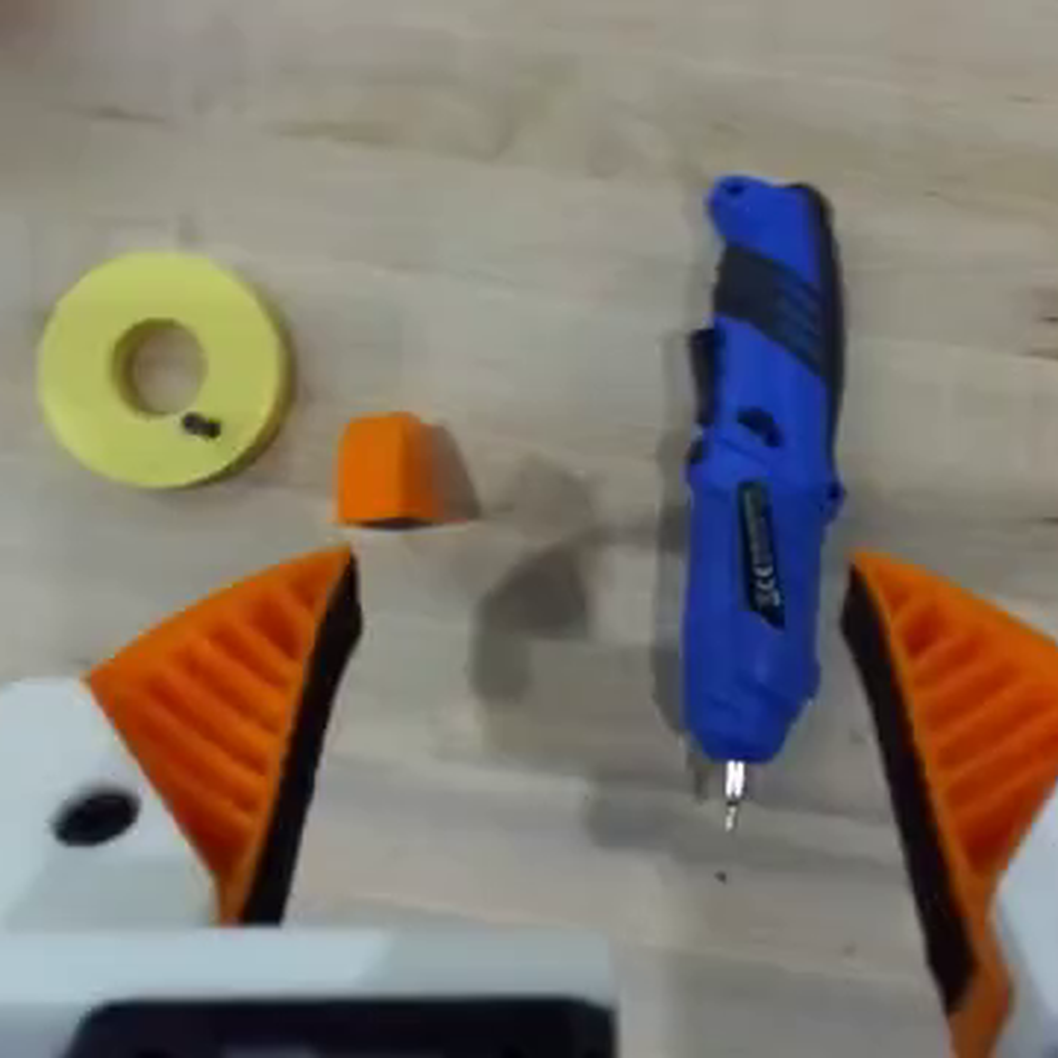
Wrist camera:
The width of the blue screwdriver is 0.05 metres.
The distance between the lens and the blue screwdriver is 0.37 metres.
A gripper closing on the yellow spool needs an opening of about 0.09 metres.
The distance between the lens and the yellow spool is 0.39 metres.
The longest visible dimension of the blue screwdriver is 0.20 metres.
